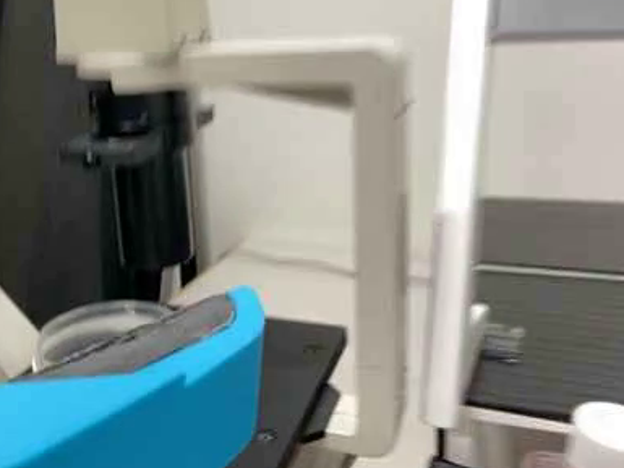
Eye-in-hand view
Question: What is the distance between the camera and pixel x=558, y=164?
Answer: 102.2 cm

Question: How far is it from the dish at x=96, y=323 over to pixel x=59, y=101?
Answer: 66.6 cm

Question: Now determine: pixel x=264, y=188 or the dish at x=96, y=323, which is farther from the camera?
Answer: pixel x=264, y=188

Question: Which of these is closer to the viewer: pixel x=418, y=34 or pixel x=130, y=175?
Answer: pixel x=130, y=175

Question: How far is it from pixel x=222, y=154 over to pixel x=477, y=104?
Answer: 76.2 cm

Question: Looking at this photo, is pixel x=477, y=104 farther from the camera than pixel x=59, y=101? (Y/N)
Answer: N

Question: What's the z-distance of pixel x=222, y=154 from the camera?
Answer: 114.9 cm

